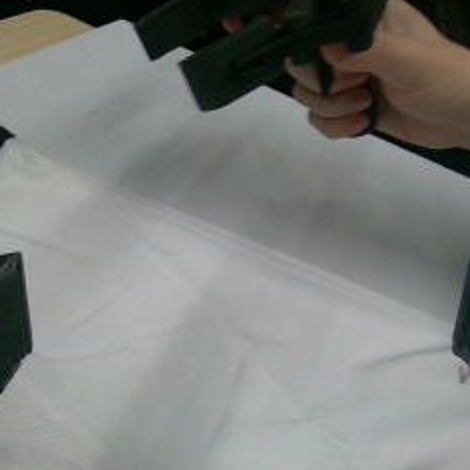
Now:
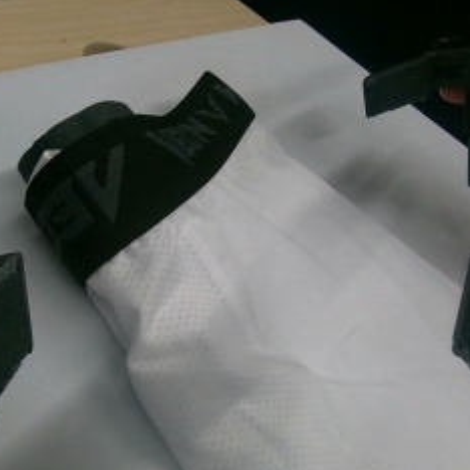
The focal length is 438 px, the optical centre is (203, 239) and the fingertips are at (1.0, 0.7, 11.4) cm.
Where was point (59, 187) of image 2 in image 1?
out of view
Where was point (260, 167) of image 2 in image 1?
[15, 184]
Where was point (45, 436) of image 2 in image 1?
out of view
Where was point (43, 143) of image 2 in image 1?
out of view
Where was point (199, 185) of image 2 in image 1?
out of view
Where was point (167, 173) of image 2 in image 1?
out of view
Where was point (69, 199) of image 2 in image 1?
out of view
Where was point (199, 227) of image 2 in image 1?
out of view
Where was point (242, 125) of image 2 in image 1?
out of view
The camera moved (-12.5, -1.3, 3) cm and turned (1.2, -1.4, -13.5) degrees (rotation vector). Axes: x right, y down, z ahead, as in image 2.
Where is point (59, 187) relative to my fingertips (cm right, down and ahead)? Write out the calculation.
In image 1: out of view, so can't triangulate
Depth ≈ 13.8 cm
Right of the camera = (x - centre x) * depth / focal length = (59 - 203) * 13.8 / 438 = -4.5 cm
Down from the camera = (y - centre y) * depth / focal length = (187 - 239) * 13.8 / 438 = -1.6 cm
Offset = (right, down, depth) - fingertips = (-4.5, -1.6, 13.8) - (1.0, 0.7, 11.4) = (-5.5, -2.3, 2.4) cm
If I closed now, would that point be between the fingertips? no
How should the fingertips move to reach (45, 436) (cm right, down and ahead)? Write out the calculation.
In image 1: out of view, so can't triangulate
Depth ≈ 12.4 cm
Right of the camera = (x - centre x) * depth / focal length = (45 - 203) * 12.4 / 438 = -4.5 cm
Down from the camera = (y - centre y) * depth / focal length = (436 - 239) * 12.4 / 438 = 5.6 cm
Offset = (right, down, depth) - fingertips = (-4.5, 5.6, 12.4) - (1.0, 0.7, 11.4) = (-5.5, 4.9, 1.0) cm
If I closed now, would that point be between the fingertips? no
